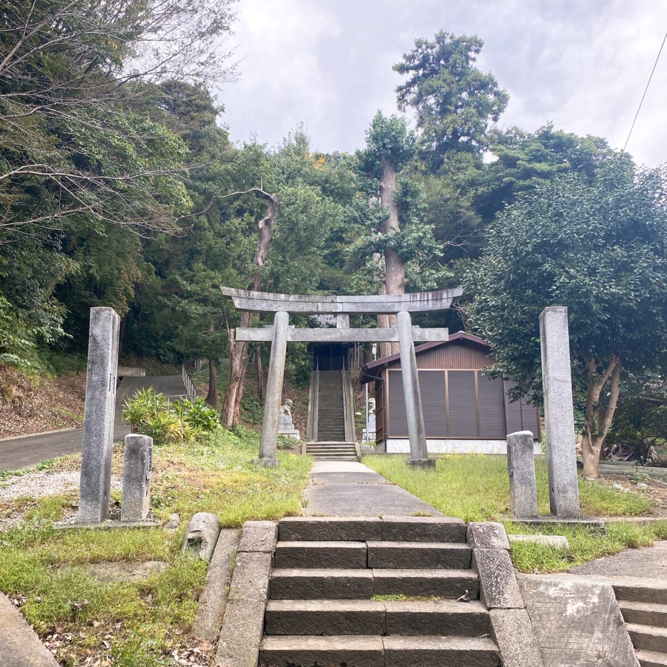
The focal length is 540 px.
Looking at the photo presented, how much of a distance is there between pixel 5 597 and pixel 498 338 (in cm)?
903

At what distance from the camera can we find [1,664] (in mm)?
3206

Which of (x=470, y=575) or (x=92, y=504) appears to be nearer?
(x=470, y=575)

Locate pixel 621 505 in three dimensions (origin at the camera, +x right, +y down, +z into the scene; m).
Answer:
(3.71, 2.22, 6.87)

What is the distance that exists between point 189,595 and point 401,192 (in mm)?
21650

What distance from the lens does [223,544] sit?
16.1 ft

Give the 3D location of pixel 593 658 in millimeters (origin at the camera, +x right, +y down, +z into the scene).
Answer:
(1887, 2361, 3866)

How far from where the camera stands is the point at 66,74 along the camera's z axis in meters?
13.3

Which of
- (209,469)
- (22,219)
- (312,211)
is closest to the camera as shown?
(209,469)

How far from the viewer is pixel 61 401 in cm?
1970

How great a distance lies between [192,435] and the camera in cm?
1285

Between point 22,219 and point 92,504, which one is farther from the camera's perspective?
point 22,219

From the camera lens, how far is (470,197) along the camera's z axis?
2678 centimetres

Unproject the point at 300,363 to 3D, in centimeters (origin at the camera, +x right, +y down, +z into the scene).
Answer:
(-163, 150, 2673)

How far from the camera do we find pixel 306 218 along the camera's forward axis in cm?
2114

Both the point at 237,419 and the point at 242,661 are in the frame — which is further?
the point at 237,419

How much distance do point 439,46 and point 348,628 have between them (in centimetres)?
3447

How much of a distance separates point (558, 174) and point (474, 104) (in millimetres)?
8739

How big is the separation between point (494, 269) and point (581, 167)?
1885cm

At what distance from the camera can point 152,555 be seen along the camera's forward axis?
472cm

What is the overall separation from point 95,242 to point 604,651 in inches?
780

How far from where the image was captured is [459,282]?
24514 mm

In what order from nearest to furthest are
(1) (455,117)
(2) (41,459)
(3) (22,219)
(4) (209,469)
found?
(4) (209,469), (2) (41,459), (3) (22,219), (1) (455,117)
